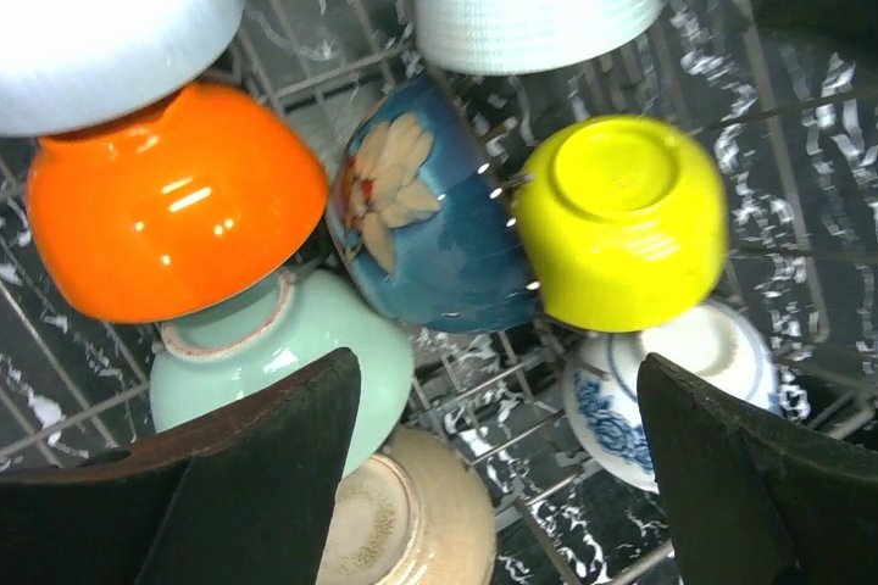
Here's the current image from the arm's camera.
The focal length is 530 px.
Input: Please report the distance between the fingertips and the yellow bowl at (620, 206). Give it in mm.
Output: Estimated at 107 millimetres.
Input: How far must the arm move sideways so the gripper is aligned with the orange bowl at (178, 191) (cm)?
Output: Around 11.3 centimetres to the left.
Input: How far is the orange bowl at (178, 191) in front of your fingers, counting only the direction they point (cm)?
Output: About 6.5 centimetres, forward only.
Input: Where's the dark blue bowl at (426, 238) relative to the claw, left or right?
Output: Left for the dark blue bowl at (426, 238).
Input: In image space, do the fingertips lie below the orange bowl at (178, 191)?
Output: Yes.
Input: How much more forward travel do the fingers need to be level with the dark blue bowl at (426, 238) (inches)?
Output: 2.4 inches forward.
